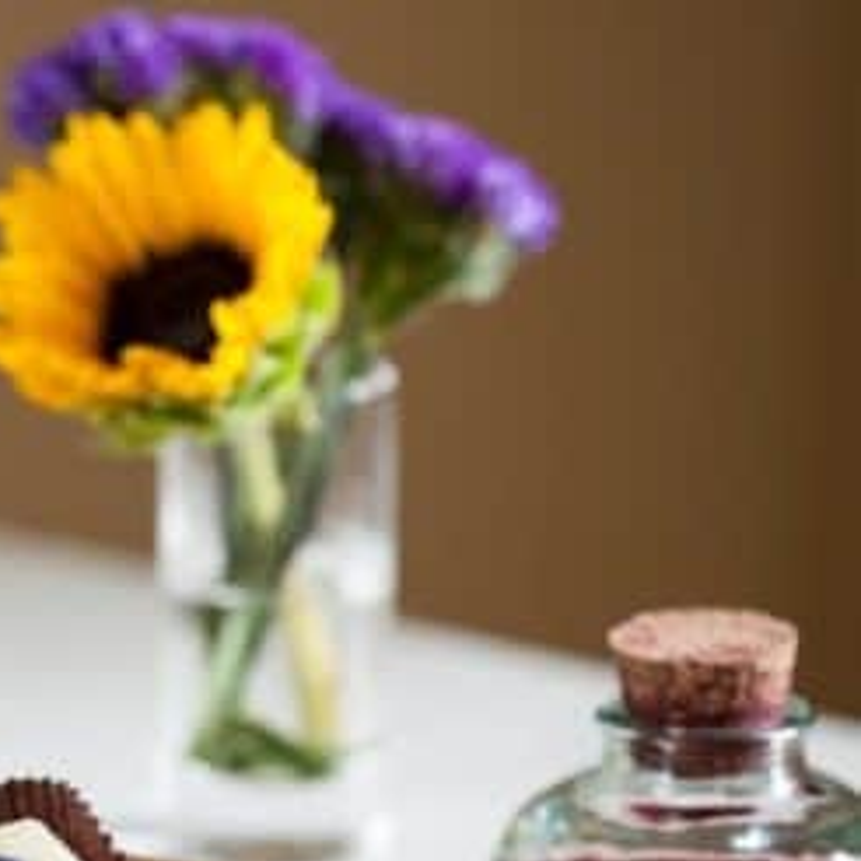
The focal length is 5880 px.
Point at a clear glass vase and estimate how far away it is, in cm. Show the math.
Position in the image: (278, 624)
Endpoints: (260, 855), (302, 411)
Size in pixels = sqrt((302 - 260)^2 + (855 - 411)^2) = 446 px
Real size ≈ 9.4 cm
Distance from the camera = focal length * real size / size in pixels = 5880 * 9.4 / 446 = 123.9 cm
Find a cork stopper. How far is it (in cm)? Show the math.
Position in the image: (705, 666)
Endpoints: (617, 663), (792, 670)
Size in pixels = sqrt((792 - 617)^2 + (670 - 663)^2) = 175 px
Real size ≈ 3.2 cm
Distance from the camera = focal length * real size / size in pixels = 5880 * 3.2 / 175 = 107.5 cm
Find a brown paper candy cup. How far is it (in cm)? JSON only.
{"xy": [5, 810], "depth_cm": 104.4}
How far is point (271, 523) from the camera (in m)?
1.226
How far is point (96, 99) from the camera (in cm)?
122.2
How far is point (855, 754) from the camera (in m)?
1.297
